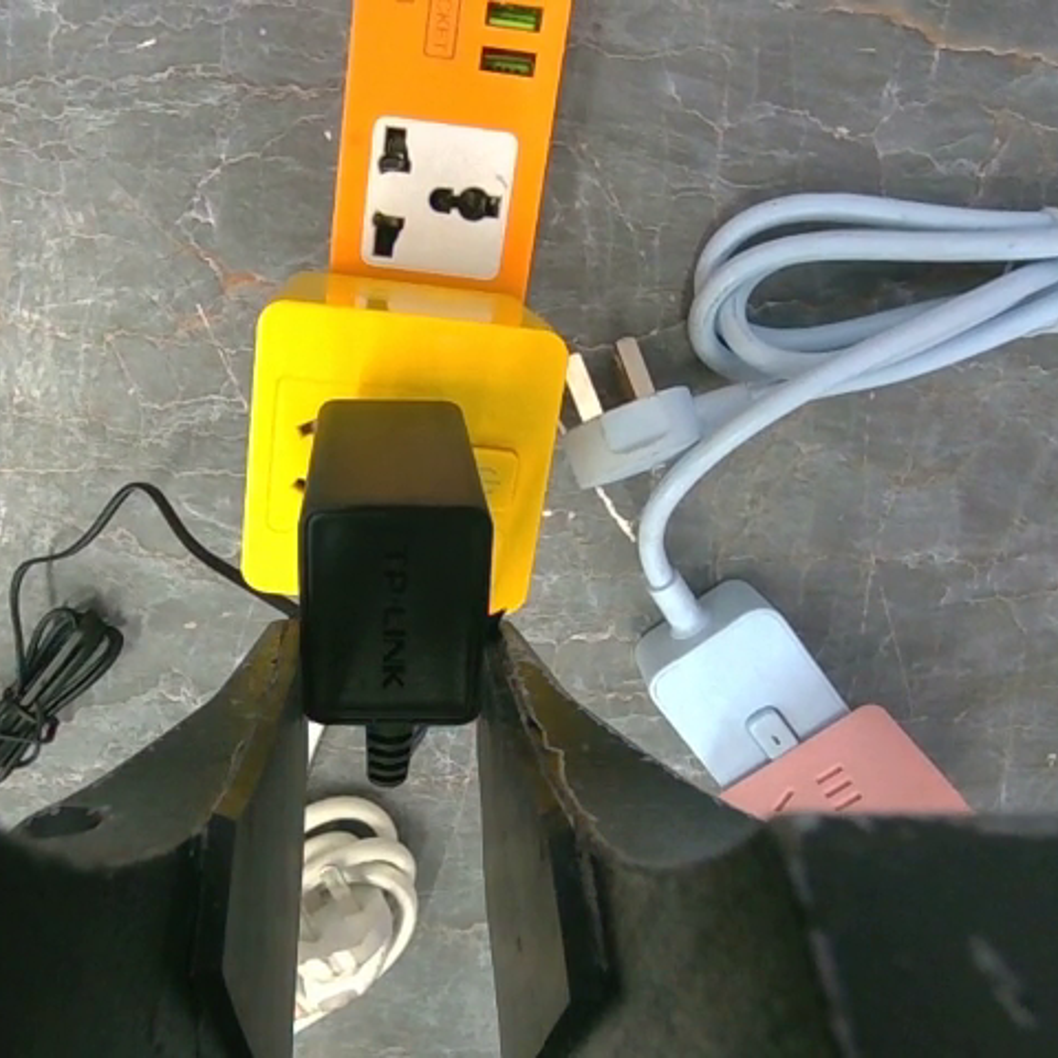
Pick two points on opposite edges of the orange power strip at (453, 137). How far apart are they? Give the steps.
Real span ≈ 4.8 cm
Edge pixels: (343, 123), (547, 150)
Apparent span = √((547 − 343)² + (150 − 123)²) = 206 px
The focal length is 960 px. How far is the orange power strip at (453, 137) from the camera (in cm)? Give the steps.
Distance = focal length × real span / apparent span = 960 × 4.8 / 206 = 22.4 cm
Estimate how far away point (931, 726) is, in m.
0.311
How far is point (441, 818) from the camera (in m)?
0.320
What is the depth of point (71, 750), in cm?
31.0
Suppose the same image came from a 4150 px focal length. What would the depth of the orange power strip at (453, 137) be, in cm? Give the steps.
Distance = focal length × real span / apparent span = 4150 × 4.8 / 206 = 96.7 cm
